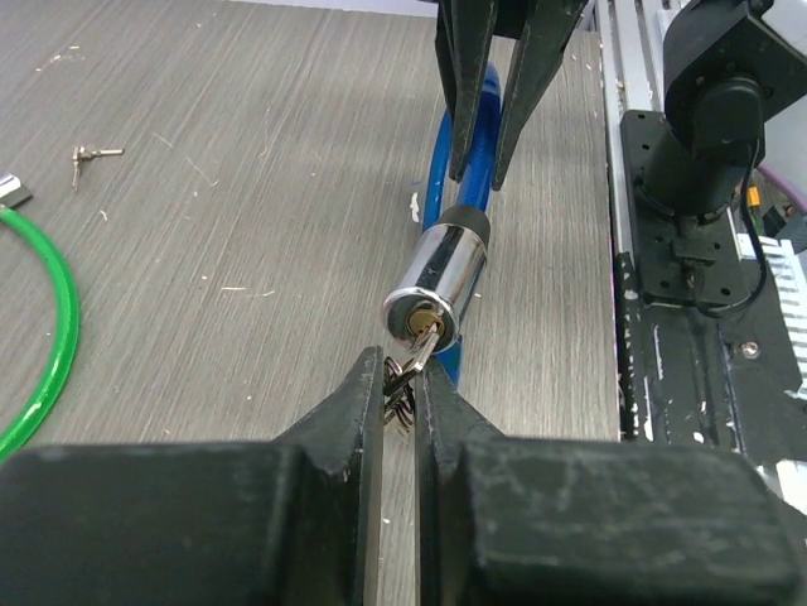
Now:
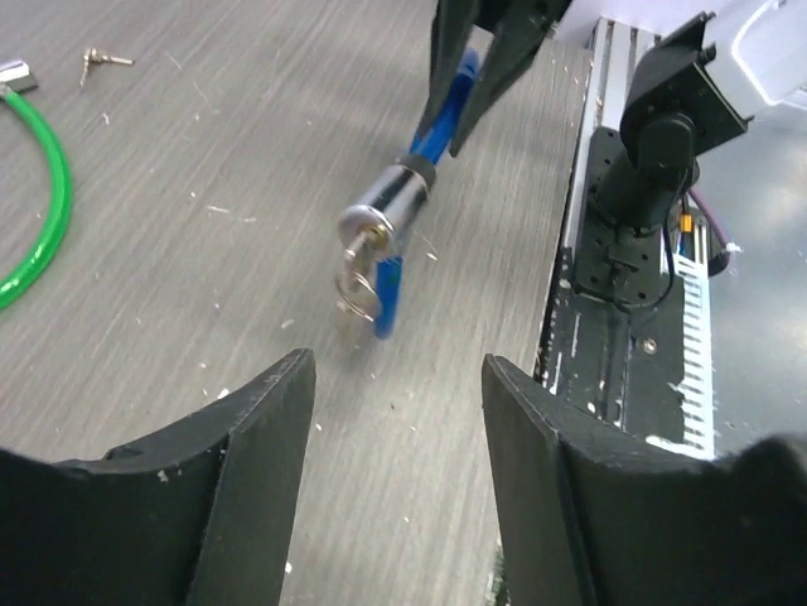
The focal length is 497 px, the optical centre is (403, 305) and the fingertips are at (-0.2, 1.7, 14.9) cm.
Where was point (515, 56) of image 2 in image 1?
[549, 57]
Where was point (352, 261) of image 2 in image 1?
[408, 350]
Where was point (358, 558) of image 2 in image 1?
out of view
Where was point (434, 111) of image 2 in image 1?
[466, 145]
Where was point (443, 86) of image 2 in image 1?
[469, 113]
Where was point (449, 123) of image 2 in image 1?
[485, 154]
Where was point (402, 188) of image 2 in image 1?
[453, 252]
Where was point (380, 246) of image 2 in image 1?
[438, 330]
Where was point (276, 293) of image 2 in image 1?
[311, 371]
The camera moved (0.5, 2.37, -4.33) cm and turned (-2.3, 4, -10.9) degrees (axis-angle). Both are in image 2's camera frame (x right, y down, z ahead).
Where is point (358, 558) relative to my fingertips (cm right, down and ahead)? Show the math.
In image 1: out of view, so can't triangulate
Depth ≈ 28.3 cm
Right of the camera ≈ -2.6 cm
Down from the camera ≈ 14.6 cm
From the fingertips = (right, down, depth) - fingertips = (-2.6, 14.6, 28.3) - (-0.2, 1.7, 14.9) = (-2.4, 12.9, 13.4) cm
Between the fingers? no
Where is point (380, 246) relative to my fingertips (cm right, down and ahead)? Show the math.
In image 1: (438, 330)
Lens distortion: small
Corrected for the turn = (438, 330) rotated by (2.3, -4, 10.9) degrees = (400, 313)
Parallax in y = 313 - 246 = 67 px
Pixels from centre = 313 - 305 = 8 px
Depth = (focal length × move down - pixels from centre × move ahead) / parallax = (497 × 2.37 - 8 × (-4.33)) / 67 = (1177.89 - (-34.64)) / 67 = 1212.53 / 67 = 18.1 cm
Right of the camera = (x - centre x) × depth / focal length = (380 - 403) × 18.1 / 497 = -0.8 cm
Down from the camera = (y - centre y) × depth / focal length = (246 - 305) × 18.1 / 497 = -2.1 cm
From the fingertips = (right, down, depth) - fingertips = (-0.8, -2.1, 18.1) - (-0.2, 1.7, 14.9) = (-0.6, -3.8, 3.2) cm
Between the fingers? no
